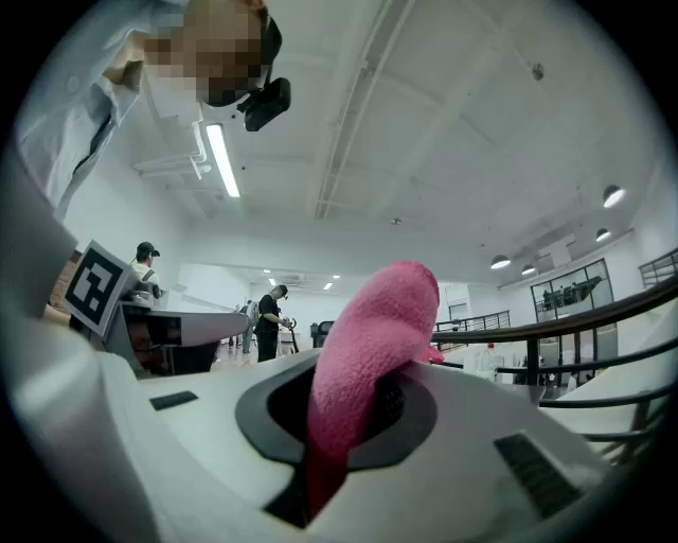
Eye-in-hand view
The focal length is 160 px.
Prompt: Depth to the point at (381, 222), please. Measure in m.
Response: I'd say 3.935 m.

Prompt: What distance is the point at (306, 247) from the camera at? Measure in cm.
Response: The point at (306, 247) sits about 334.0 cm away.

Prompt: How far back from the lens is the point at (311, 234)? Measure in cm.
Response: 343.5 cm, roughly.

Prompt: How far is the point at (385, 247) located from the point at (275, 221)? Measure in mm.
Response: Somewhere around 2616 mm.

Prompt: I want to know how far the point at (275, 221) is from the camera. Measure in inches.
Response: It's about 130.3 in away.

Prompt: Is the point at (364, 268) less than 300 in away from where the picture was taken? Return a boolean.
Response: true

